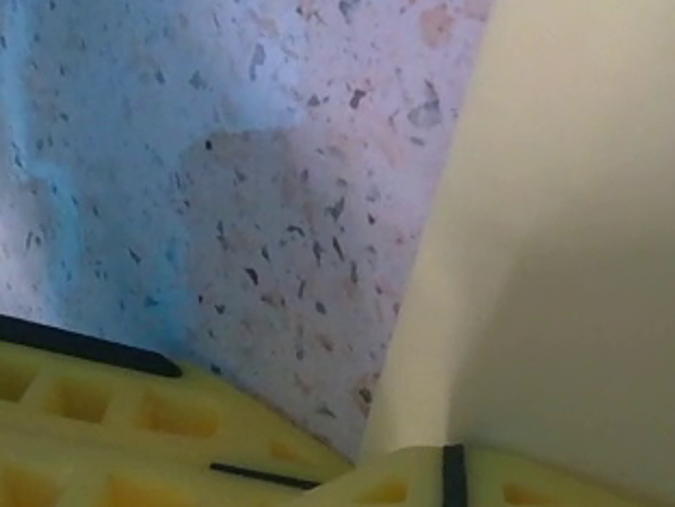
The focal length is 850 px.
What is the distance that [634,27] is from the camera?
0.215 ft

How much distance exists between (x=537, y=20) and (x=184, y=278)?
0.245ft

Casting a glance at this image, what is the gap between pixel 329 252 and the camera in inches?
4.07

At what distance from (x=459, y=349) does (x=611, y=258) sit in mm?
23

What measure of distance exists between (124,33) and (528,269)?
0.073 meters

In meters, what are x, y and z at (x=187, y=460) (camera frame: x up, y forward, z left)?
(-0.024, 0.104, 0.017)

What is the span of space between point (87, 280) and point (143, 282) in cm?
2.0

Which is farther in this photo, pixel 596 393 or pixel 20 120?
pixel 20 120

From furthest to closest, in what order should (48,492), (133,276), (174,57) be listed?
1. (133,276)
2. (174,57)
3. (48,492)

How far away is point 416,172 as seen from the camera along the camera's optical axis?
8.9 centimetres

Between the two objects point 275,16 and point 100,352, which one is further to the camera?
point 100,352

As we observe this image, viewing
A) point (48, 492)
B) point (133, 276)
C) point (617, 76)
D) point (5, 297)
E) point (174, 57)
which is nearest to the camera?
point (617, 76)

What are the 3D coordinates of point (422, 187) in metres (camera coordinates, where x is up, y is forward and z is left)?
(0.007, 0.089, -0.009)

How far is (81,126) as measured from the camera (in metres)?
0.141

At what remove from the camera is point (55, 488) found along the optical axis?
0.312 feet

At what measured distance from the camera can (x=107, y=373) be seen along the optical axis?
11.8cm

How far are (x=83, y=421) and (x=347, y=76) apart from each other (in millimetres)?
52

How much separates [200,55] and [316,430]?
0.052 m

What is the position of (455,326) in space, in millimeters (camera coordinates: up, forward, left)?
(-8, 91, -13)

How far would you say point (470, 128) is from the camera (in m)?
0.081

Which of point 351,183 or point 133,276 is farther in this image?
point 133,276

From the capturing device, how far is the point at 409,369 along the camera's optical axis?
9.8 cm

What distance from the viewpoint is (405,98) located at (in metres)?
0.087
